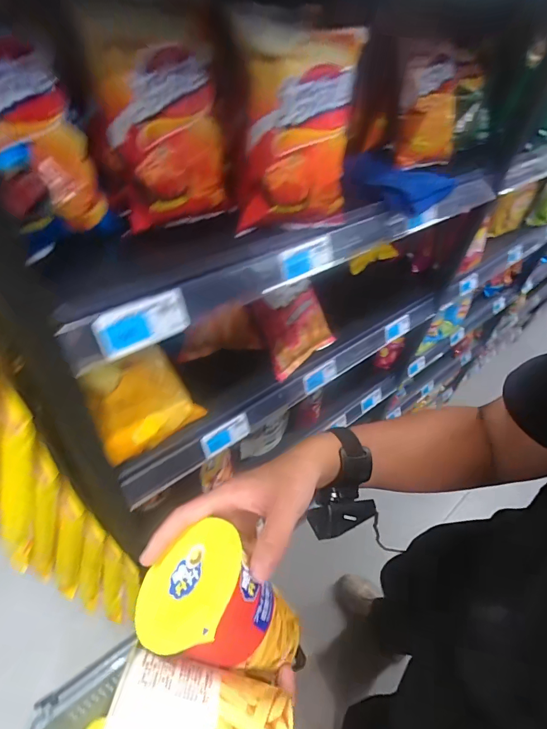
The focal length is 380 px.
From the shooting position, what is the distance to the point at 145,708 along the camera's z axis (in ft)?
0.74

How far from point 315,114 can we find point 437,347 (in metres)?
0.92

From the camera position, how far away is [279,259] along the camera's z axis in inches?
17.00

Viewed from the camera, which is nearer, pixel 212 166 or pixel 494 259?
pixel 212 166

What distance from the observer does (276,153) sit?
0.39 metres

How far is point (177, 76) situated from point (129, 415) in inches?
14.70

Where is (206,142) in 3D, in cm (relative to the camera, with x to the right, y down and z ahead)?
(-7.1, -23.7, 41.0)

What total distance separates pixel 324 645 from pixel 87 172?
53.69 inches

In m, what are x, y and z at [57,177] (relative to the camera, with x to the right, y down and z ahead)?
(-0.192, -0.166, 0.342)

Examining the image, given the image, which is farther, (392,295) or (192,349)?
(392,295)

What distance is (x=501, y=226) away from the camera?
3.462 feet

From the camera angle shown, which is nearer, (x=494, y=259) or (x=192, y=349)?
(x=192, y=349)

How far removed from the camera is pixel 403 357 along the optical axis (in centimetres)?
106.0

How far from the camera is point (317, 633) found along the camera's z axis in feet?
3.90

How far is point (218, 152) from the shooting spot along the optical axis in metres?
0.43

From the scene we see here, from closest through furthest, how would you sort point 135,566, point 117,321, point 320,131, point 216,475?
1. point 117,321
2. point 320,131
3. point 135,566
4. point 216,475

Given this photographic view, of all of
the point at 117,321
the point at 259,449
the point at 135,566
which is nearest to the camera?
the point at 117,321

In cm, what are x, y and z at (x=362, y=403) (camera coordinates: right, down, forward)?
(23.5, 10.2, 101.3)

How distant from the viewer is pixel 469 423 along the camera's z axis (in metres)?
0.41

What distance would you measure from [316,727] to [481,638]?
99.4cm

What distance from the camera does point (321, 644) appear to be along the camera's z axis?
117.6 cm

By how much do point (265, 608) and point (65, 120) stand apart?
0.43 metres

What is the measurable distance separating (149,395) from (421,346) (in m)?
0.81
